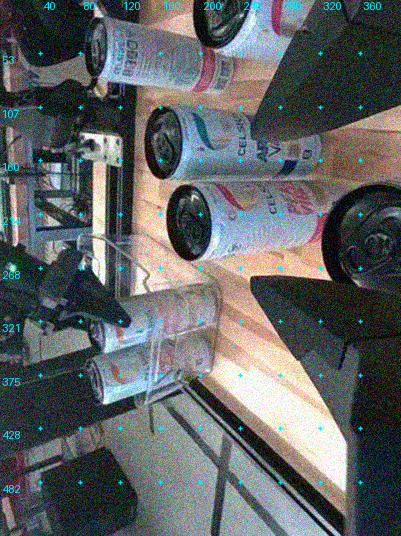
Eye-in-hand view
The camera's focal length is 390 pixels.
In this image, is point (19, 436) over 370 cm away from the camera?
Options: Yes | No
No
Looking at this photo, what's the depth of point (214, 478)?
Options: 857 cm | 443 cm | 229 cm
229 cm
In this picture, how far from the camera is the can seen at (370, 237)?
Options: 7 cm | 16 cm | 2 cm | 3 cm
16 cm
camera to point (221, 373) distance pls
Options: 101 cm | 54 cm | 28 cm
54 cm
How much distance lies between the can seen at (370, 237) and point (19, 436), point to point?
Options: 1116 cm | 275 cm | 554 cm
275 cm
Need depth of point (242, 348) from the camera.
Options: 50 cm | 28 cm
50 cm
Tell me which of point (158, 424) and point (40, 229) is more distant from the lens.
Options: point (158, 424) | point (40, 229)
point (158, 424)
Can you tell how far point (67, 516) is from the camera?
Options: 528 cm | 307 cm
307 cm
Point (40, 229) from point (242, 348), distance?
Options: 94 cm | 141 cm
141 cm
